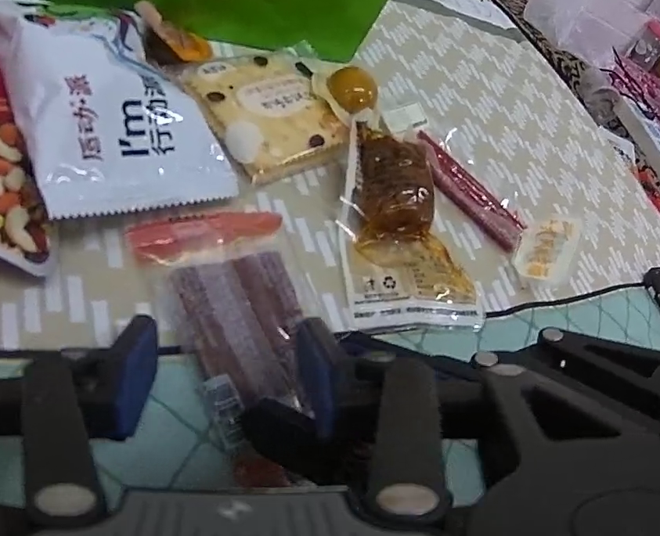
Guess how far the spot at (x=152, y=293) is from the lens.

around 175 mm

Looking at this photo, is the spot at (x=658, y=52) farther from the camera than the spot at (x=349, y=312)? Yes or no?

yes

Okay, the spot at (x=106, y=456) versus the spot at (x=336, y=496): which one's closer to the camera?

the spot at (x=336, y=496)

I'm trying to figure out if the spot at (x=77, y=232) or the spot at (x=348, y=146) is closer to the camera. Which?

the spot at (x=77, y=232)

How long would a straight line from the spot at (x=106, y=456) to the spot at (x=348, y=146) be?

around 158 mm

